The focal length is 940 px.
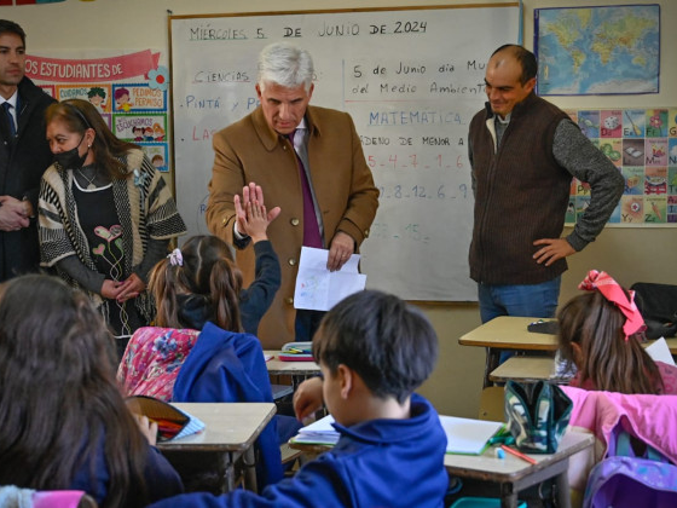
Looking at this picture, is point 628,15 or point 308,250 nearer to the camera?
point 308,250

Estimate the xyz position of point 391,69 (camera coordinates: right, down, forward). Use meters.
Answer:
(0.27, -0.93, 4.74)

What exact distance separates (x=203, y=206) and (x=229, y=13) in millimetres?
1005

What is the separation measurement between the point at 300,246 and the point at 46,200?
1.16 metres

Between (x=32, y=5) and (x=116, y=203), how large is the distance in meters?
1.61

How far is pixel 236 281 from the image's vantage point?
9.04 feet

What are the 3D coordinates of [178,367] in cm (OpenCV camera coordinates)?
(-45, 31, 260)

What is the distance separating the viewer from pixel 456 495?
207cm

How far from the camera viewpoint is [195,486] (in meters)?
2.20

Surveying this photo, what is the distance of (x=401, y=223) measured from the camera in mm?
4828

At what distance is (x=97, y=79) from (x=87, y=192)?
3.80 ft

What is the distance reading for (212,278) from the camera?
8.91 ft

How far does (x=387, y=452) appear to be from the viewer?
1.60 meters

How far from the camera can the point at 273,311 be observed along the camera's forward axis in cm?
376

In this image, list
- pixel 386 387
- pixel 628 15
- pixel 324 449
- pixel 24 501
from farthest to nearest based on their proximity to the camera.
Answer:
pixel 628 15, pixel 324 449, pixel 386 387, pixel 24 501

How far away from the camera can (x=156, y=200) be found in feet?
13.5

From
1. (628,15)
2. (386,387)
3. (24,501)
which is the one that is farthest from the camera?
(628,15)

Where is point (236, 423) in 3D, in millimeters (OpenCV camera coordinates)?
(-235, 391, 2156)

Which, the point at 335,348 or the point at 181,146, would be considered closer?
the point at 335,348

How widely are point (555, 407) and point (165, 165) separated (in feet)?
11.1

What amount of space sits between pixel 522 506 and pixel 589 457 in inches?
10.7

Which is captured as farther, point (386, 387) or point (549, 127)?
point (549, 127)

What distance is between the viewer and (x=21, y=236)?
420 cm
